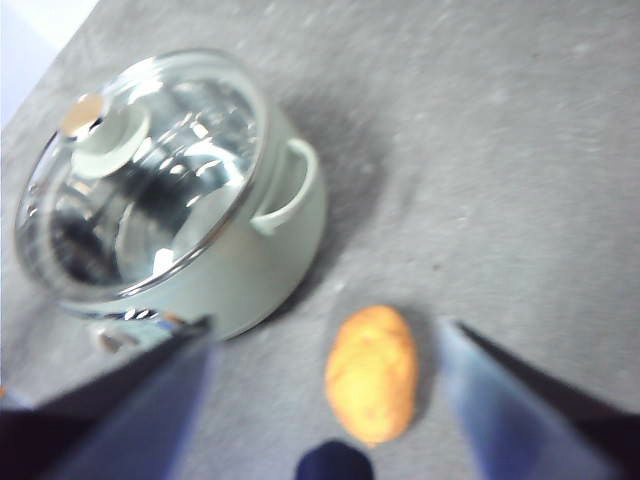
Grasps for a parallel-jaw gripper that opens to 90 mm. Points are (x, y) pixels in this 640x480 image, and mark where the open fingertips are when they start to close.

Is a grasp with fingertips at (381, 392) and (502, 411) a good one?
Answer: No

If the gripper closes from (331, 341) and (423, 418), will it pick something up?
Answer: Yes

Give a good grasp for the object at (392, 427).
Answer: [[323, 378], [431, 369]]

